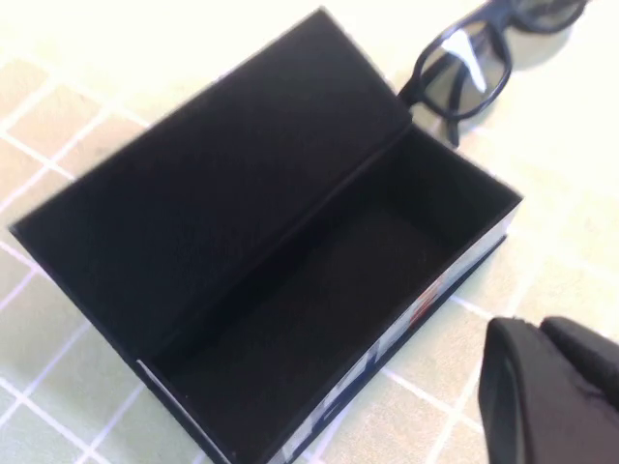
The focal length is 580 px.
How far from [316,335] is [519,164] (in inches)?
5.65

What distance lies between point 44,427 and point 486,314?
200 millimetres

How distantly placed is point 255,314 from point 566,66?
9.11 inches

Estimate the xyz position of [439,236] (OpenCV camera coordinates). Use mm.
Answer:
(64, -2, 280)

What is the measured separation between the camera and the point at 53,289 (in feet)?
0.915

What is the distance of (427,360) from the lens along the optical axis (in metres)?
0.260

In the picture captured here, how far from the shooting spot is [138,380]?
0.846 feet

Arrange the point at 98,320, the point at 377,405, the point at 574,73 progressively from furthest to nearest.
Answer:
the point at 574,73 → the point at 377,405 → the point at 98,320

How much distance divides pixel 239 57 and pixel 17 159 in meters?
0.136

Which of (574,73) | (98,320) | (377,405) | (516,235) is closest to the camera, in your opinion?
(98,320)

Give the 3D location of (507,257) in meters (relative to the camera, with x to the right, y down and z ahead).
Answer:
(0.097, 0.009, 0.282)

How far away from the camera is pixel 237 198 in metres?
0.239

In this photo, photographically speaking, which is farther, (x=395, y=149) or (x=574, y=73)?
(x=574, y=73)

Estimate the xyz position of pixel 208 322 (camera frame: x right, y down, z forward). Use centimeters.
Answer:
(-3.9, 3.3, 23.5)

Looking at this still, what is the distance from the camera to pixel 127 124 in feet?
1.068

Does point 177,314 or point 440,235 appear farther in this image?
point 440,235

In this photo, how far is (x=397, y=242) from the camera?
0.913 feet

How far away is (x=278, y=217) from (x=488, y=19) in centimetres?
18.6

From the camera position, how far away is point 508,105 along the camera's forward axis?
32.5cm

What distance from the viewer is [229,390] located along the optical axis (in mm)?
245

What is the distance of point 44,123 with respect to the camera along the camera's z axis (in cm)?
32.7

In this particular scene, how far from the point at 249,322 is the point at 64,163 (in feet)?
0.465
